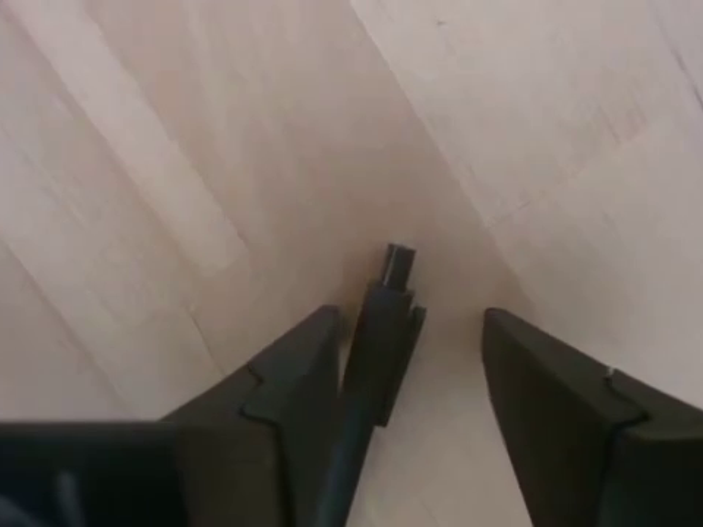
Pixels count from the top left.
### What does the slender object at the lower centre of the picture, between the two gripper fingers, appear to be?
A black pen

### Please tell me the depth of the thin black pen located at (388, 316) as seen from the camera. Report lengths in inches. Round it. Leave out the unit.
4

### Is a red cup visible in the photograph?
No, there is none.

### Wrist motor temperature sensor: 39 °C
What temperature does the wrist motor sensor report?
39 °C

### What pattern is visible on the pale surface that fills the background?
Wood grain with plank seams

